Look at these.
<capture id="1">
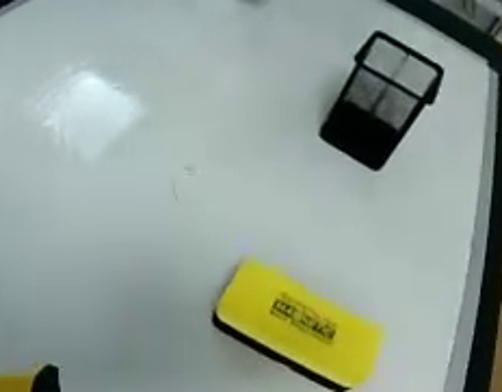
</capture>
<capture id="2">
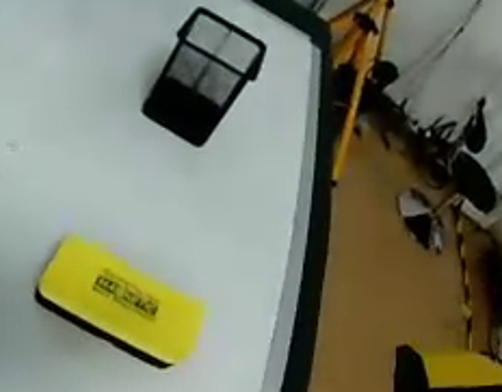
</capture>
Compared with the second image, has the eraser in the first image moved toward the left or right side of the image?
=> right
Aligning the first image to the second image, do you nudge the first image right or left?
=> left
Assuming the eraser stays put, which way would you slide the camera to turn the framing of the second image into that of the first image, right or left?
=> left
